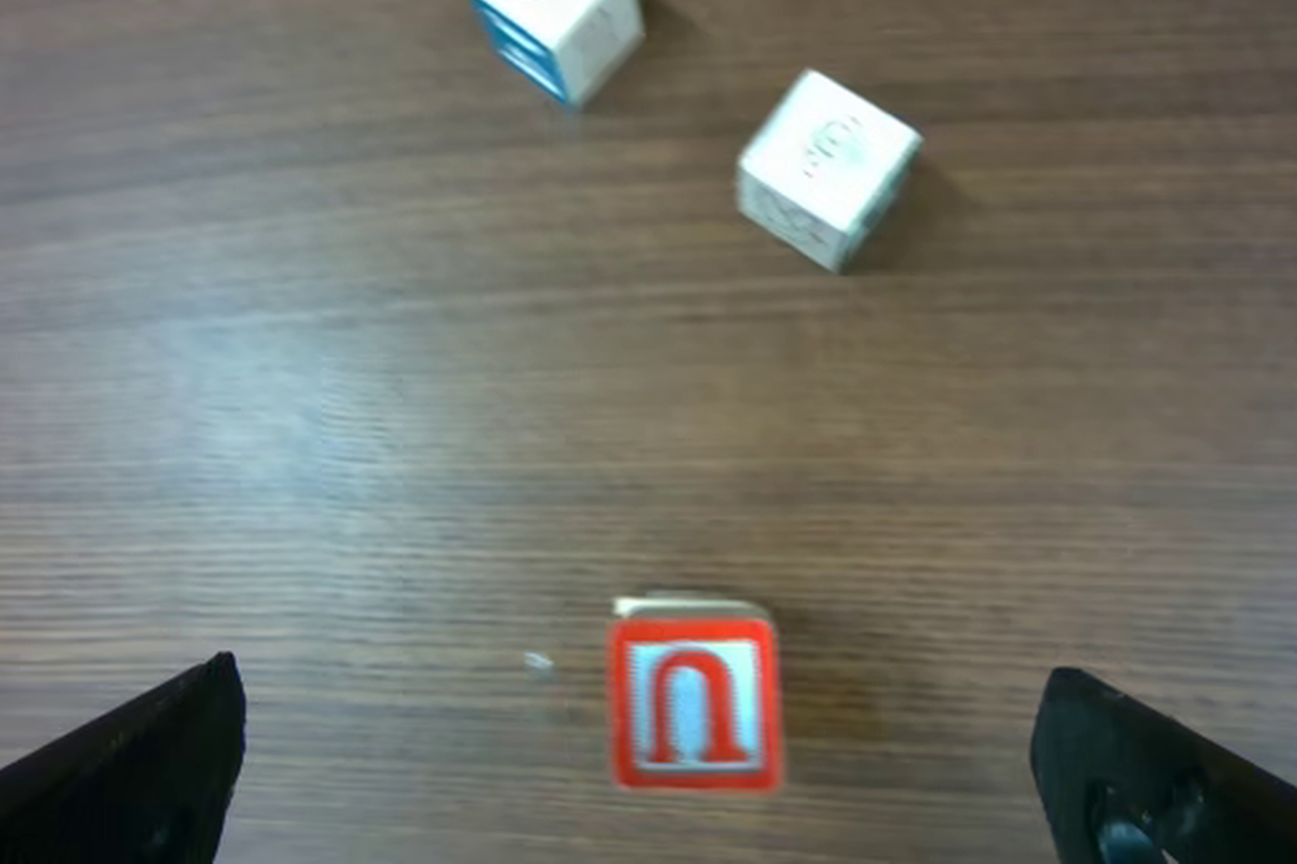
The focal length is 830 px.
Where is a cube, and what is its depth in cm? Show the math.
Location: (829, 155)
Edge pixels: (777, 237), (867, 102)
Span in the image = sqrt((867 - 777)**2 + (237 - 102)**2) = 162 px
True span ~ 3.8 cm
Depth = focal length * true span / span in the image = 830 * 3.8 / 162 = 19.5 cm
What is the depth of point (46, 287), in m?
0.252
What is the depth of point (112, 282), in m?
0.249
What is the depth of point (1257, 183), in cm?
21.1
